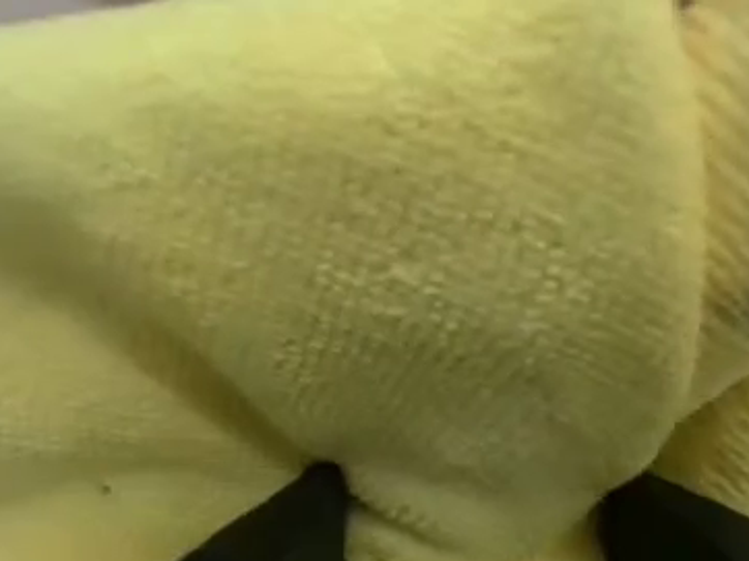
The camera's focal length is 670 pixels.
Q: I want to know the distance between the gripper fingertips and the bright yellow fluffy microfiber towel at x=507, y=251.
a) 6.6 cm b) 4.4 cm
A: b
